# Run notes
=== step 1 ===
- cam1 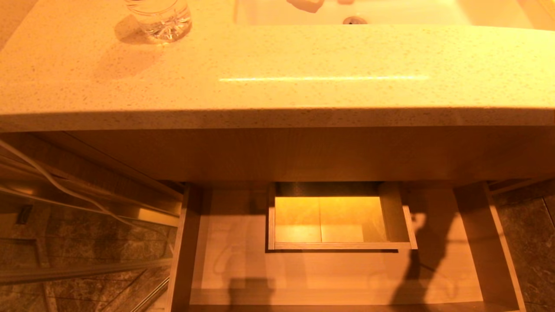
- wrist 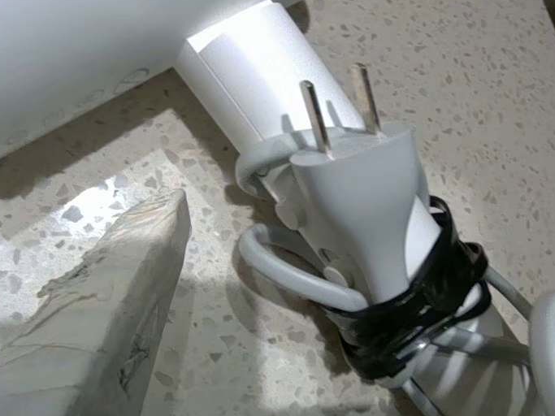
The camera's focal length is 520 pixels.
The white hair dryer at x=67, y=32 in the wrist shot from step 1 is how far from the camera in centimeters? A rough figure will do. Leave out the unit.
12
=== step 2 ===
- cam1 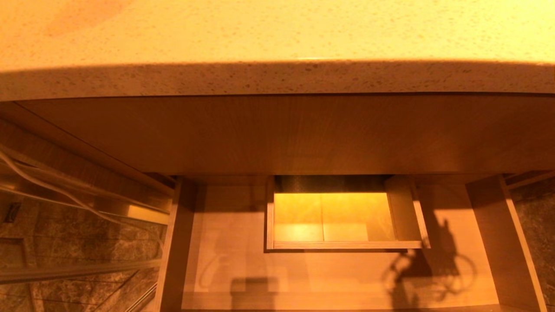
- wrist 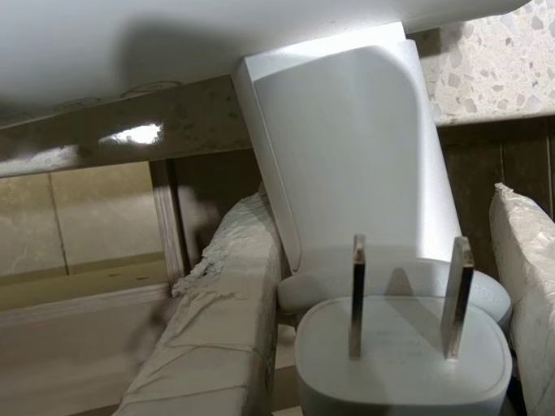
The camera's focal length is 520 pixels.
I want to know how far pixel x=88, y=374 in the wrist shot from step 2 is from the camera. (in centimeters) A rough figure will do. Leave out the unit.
68
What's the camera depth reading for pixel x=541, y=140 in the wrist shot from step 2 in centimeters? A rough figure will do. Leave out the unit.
51
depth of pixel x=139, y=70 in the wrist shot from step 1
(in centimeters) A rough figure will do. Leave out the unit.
14
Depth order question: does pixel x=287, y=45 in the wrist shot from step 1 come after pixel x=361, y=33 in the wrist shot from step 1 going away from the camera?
Nope.
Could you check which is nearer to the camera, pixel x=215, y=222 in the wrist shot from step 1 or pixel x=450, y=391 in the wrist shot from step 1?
pixel x=450, y=391 in the wrist shot from step 1
